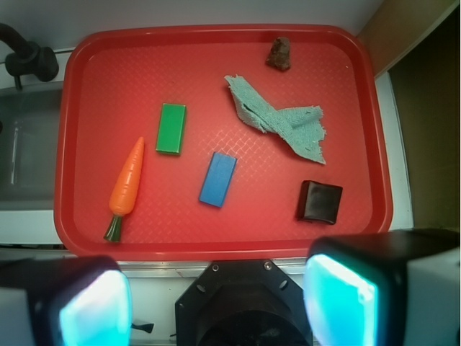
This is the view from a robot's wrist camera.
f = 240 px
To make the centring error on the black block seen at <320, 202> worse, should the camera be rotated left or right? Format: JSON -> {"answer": "left"}
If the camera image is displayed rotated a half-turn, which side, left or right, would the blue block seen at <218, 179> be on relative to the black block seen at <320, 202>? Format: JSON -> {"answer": "right"}
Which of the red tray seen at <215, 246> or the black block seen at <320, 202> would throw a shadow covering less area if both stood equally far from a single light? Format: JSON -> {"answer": "the black block"}
